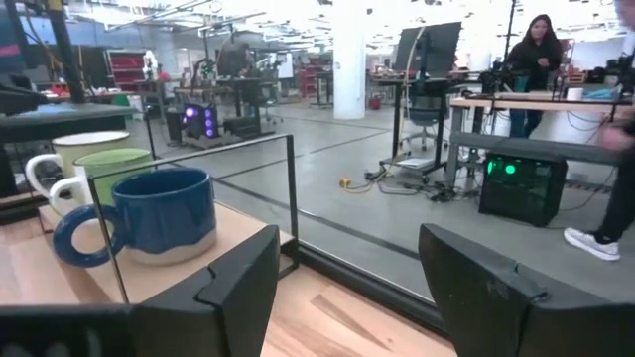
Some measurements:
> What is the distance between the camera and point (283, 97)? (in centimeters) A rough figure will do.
551 centimeters
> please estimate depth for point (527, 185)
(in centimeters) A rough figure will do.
236 centimeters
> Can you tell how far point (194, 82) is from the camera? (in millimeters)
4637 millimeters
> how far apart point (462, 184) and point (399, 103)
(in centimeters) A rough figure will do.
110 centimeters
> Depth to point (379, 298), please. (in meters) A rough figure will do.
0.36 meters
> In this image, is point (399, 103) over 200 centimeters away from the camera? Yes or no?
Yes
